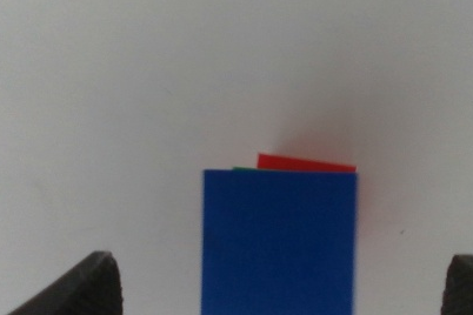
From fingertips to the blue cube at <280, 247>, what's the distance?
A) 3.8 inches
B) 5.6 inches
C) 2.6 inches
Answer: C
